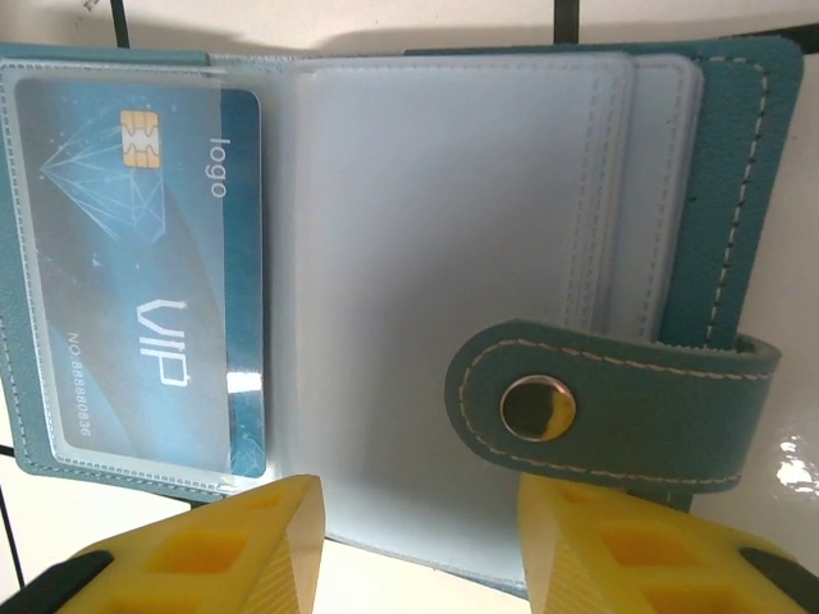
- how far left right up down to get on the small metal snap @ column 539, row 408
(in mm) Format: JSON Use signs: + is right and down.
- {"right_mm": 16, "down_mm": -29}
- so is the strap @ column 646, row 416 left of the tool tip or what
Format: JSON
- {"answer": false}
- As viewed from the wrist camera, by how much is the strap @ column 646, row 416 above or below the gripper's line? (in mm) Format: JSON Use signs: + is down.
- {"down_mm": -29}
